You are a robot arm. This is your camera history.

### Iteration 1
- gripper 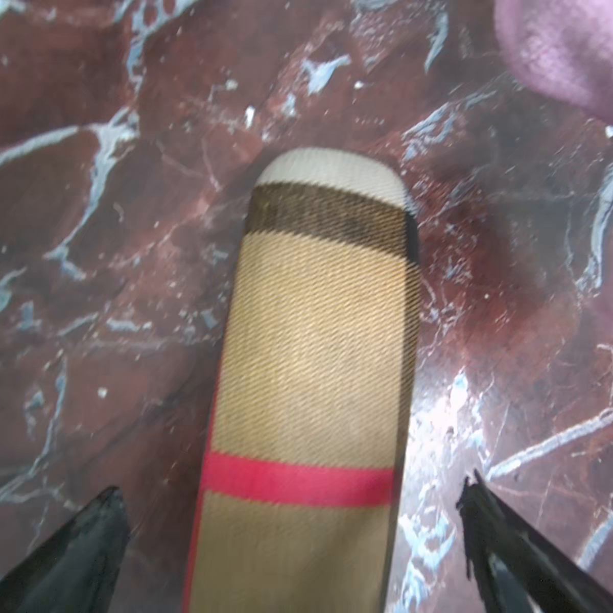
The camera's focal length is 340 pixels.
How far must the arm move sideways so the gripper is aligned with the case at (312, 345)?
Right by 0.5cm.

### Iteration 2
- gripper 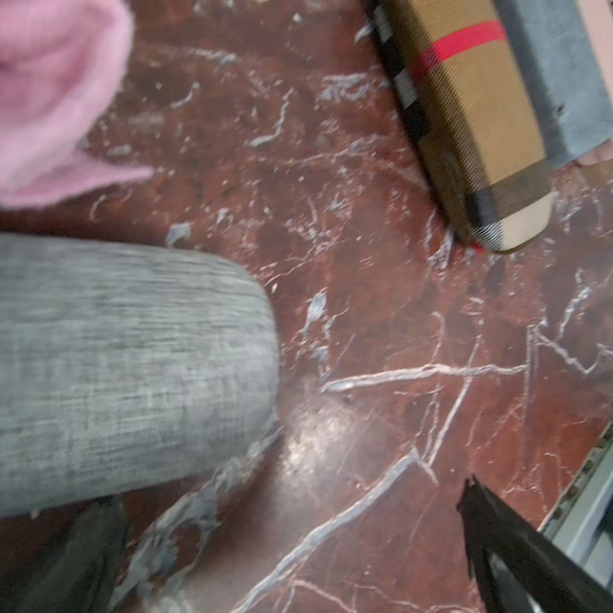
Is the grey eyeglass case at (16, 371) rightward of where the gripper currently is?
No.

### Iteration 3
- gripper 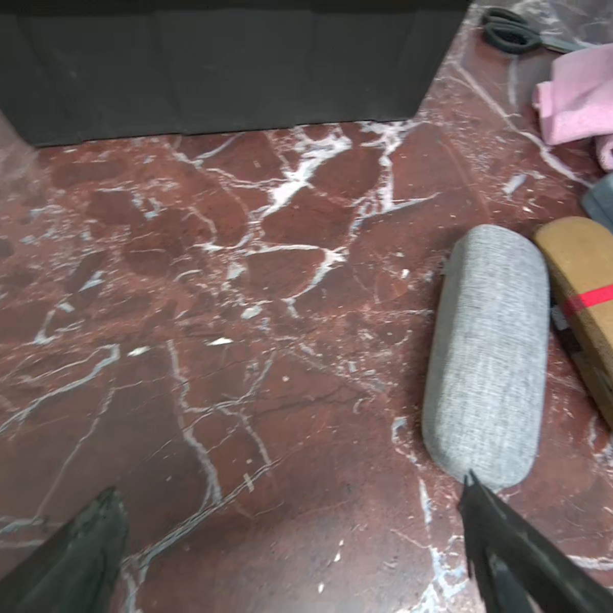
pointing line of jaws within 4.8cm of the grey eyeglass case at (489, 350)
No.
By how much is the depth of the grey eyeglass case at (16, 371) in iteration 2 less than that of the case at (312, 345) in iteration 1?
2.4cm.
